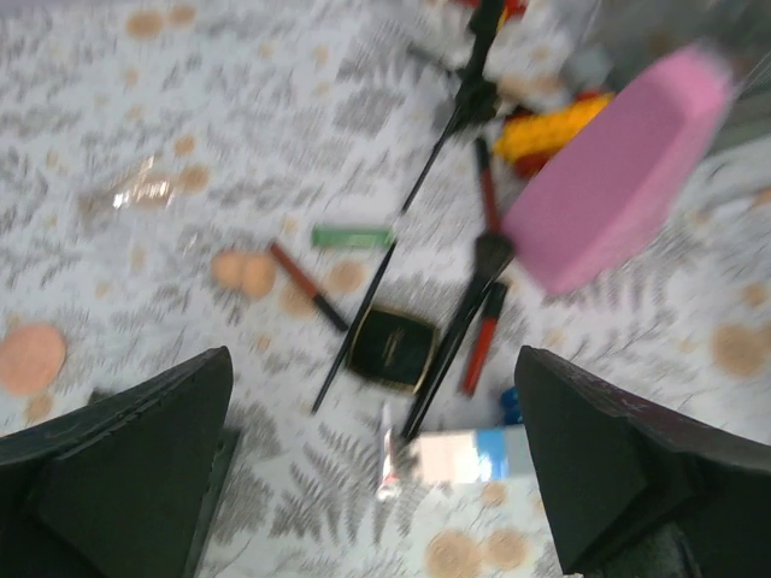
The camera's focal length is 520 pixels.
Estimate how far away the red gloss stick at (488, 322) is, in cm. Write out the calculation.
Actual size ≈ 9.8 cm
Edge pixels: (467, 395), (500, 282)
Size in pixels = √((500 - 467)² + (395 - 282)²) = 118 px
Distance from the camera = focal length × actual size / size in pixels = 520 × 9.8 / 118 = 43.2 cm
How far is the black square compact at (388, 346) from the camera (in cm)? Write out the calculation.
Actual size ≈ 6.4 cm
Edge pixels: (356, 333), (431, 363)
Size in pixels = √((431 - 356)² + (363 - 333)²) = 81 px
Distance from the camera = focal length × actual size / size in pixels = 520 × 6.4 / 81 = 41.1 cm
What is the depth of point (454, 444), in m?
0.347
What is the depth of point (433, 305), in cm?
44.5
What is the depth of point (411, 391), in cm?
40.5
